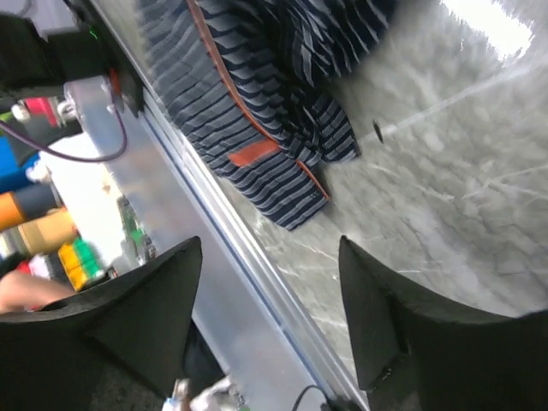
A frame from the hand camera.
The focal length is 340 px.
- How much lateral travel brings the tool tip in line with the fabric located at (280,47)?
- 5 millimeters to the right
- What's the along-axis gap between the gripper tips and the fabric located at (280,47)?
- 69 millimeters
